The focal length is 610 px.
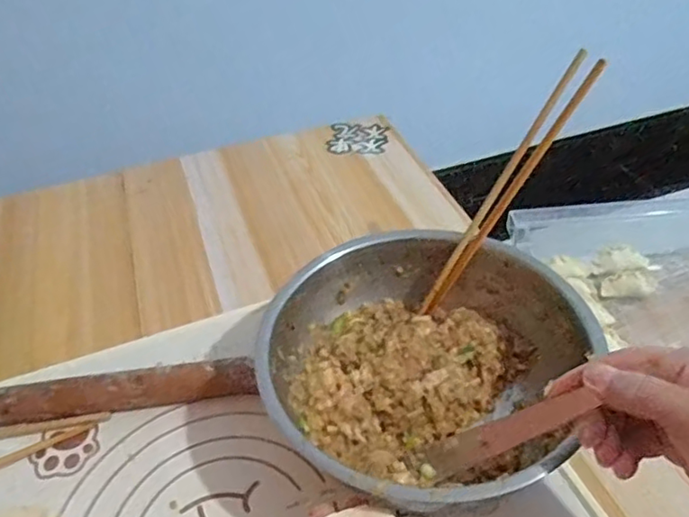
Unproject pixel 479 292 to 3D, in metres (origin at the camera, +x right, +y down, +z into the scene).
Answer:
(0.112, 0.028, 0.506)

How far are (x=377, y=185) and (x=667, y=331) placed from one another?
0.34 m

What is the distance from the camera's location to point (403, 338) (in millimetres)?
473

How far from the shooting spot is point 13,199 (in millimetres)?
708

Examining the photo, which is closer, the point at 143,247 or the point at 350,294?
the point at 350,294

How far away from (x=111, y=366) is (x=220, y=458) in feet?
0.42

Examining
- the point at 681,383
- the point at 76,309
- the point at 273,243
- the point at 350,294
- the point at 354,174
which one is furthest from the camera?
the point at 354,174

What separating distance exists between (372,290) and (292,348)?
0.09m

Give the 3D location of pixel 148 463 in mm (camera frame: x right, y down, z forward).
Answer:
(-144, 150, 442)

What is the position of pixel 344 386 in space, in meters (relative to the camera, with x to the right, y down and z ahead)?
(0.000, 0.097, 0.457)

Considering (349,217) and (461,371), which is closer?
(461,371)

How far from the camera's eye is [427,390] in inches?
17.42

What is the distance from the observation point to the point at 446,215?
2.132ft

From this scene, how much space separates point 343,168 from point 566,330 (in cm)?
37.0

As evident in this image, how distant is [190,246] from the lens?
2.051ft

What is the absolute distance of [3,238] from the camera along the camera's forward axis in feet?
2.14

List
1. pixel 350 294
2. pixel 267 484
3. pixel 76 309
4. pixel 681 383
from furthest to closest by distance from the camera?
pixel 76 309
pixel 350 294
pixel 267 484
pixel 681 383

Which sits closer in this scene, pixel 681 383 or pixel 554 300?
pixel 681 383

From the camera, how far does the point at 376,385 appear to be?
17.79 inches

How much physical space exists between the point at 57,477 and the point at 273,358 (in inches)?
7.09

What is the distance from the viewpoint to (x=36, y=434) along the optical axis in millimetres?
460

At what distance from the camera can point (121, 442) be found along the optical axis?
1.494ft

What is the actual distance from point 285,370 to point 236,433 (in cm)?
6.3
